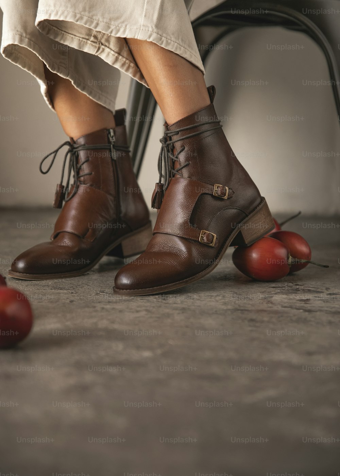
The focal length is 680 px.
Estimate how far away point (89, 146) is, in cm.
97.8
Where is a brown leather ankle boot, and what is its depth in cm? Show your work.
Pixel: (196, 207)
Edge pixels: (162, 292), (215, 90)
Size in the image = √((215 − 162)² + (292 − 90)²) = 209 px
Real size ≈ 26.5 cm
Depth = focal length × real size / size in the image = 680 × 26.5 / 209 = 86.2 cm
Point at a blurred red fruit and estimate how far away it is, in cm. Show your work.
Pixel: (263, 260)
Edge pixels: (232, 258), (288, 260)
Size in the image = √((288 − 232)² + (260 − 258)²) = 56 px
Real size ≈ 7.3 cm
Depth = focal length × real size / size in the image = 680 × 7.3 / 56 = 88.6 cm
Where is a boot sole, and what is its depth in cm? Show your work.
Pixel: (233, 239)
Edge pixels: (121, 295), (271, 216)
Size in the image = √((271 − 121)² + (295 − 216)²) = 170 px
Real size ≈ 22.3 cm
Depth = focal length × real size / size in the image = 680 × 22.3 / 170 = 89.2 cm
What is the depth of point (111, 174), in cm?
99.0
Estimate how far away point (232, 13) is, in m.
1.24
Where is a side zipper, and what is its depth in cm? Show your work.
Pixel: (115, 170)
Edge pixels: (111, 129), (119, 219)
Size in the image = √((119 − 111)² + (219 − 129)²) = 90 px
Real size ≈ 13.3 cm
Depth = focal length × real size / size in the image = 680 × 13.3 / 90 = 100.5 cm
